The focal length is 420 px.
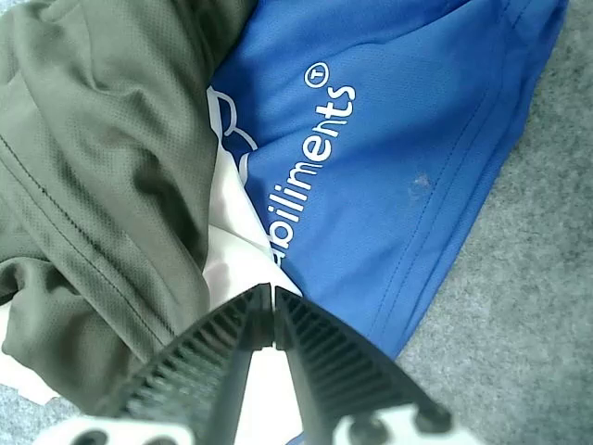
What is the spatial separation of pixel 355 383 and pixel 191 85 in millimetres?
131

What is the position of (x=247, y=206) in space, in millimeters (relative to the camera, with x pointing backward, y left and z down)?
(-208, 24, -9)

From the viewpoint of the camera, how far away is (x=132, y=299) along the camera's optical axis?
190 mm

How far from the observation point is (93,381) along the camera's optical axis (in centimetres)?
19.9

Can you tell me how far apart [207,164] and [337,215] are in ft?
0.24

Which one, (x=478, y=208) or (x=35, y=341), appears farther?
(x=478, y=208)

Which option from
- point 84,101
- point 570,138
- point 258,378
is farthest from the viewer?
point 258,378

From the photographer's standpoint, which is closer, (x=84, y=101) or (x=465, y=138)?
(x=84, y=101)

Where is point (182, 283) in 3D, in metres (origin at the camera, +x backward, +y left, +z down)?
(-0.190, 0.052, 0.027)

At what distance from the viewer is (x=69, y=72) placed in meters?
0.17

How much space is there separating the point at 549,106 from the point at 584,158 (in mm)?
29

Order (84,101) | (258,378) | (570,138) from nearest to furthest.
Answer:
(84,101) → (570,138) → (258,378)

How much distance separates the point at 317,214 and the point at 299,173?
23 millimetres

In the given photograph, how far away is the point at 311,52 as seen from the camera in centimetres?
19.9

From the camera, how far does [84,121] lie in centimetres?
16.5

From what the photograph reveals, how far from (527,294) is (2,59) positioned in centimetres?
27.7

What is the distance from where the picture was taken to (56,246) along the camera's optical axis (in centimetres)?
18.2

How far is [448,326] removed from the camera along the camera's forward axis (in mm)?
216

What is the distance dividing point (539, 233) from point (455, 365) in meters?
0.08

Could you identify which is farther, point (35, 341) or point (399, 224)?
point (399, 224)

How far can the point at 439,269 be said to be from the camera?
209 mm

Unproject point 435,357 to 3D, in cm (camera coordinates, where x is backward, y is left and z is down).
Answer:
(-22.0, -7.3, 7.0)

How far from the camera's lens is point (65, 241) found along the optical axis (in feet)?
0.60
